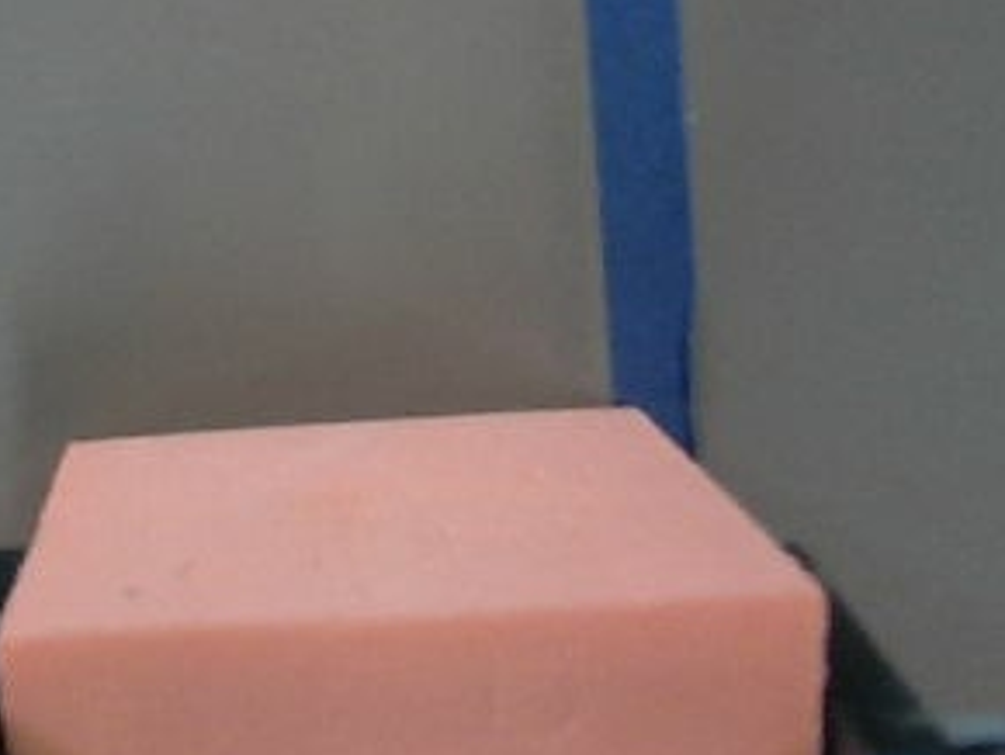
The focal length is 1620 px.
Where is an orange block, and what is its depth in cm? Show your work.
Location: (414, 725)
Opposite edges: (8, 741), (816, 741)
Apparent size = 816 - 8 = 808 px
True size: about 6.1 cm
Distance from the camera = focal length * true size / apparent size = 1620 * 6.1 / 808 = 12.2 cm
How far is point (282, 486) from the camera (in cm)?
15.1
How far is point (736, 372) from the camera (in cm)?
17.7
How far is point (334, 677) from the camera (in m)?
0.121
